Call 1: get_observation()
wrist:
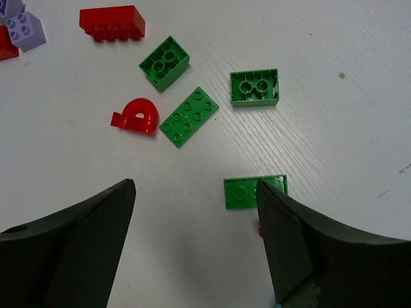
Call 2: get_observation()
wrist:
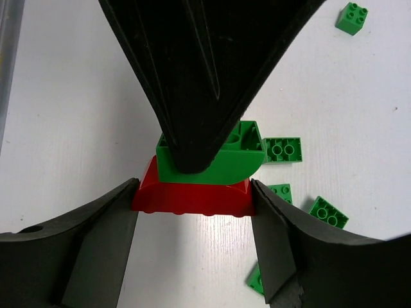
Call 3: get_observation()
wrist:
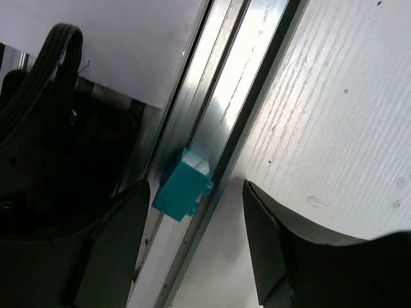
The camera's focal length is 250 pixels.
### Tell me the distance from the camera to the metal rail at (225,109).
0.142 metres from the camera.

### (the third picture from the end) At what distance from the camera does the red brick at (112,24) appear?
Around 0.268 metres.

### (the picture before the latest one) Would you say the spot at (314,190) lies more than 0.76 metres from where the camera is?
No

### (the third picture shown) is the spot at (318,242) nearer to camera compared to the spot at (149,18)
Yes

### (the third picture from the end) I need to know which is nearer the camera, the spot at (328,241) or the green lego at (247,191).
Closer: the spot at (328,241)

